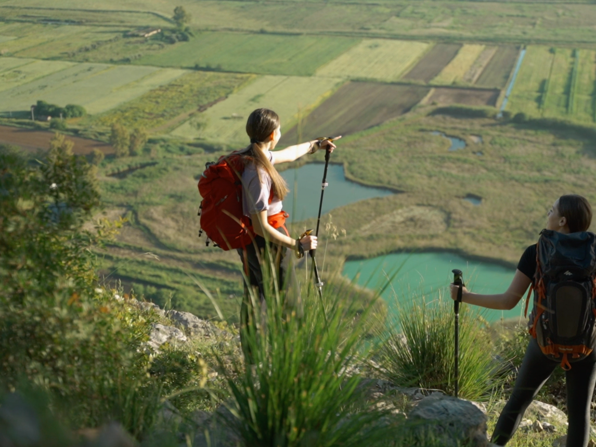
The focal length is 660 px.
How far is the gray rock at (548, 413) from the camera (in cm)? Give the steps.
Opposite edges: (525, 411), (567, 422)
Real span ≈ 34.2 cm
Apparent span = √((567 - 525)² + (422 - 411)²) = 43 px
Distance = focal length · real span / apparent span = 660 · 34.2 / 43 = 524.9 cm
